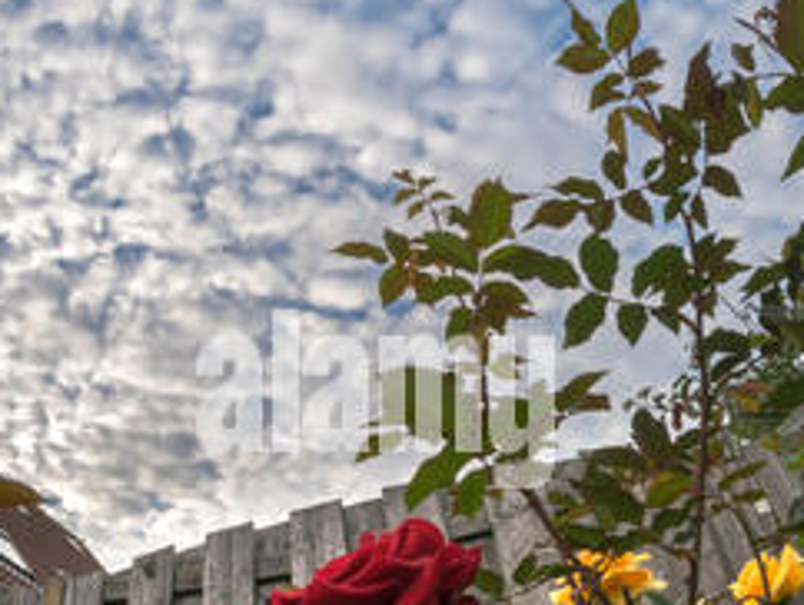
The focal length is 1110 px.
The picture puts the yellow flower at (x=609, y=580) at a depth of 894 mm.
